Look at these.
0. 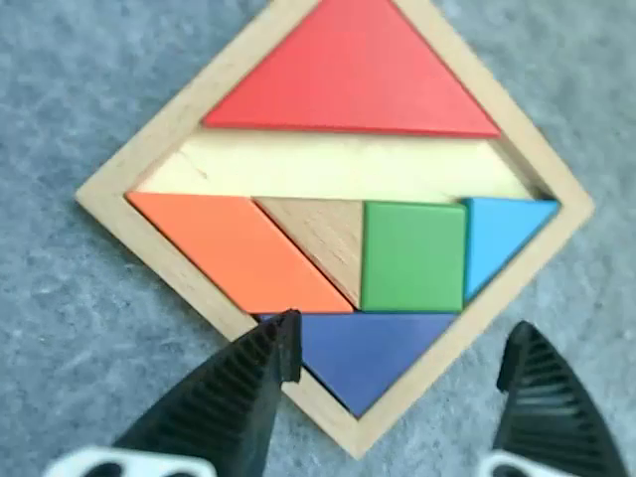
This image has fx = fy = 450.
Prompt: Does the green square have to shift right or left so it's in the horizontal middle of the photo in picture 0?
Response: left

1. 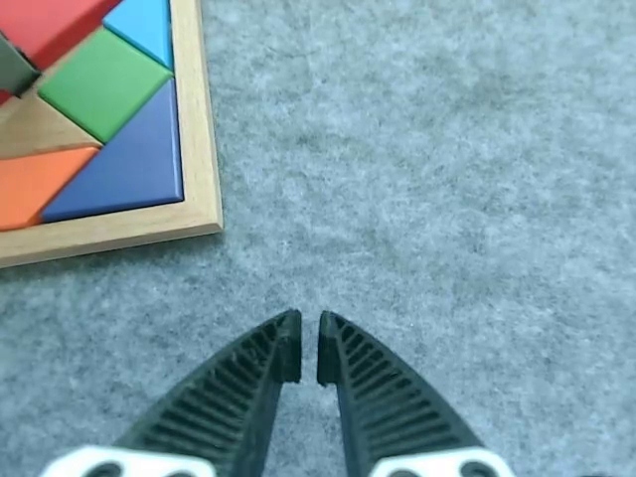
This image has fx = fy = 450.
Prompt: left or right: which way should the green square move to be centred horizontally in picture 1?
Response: right

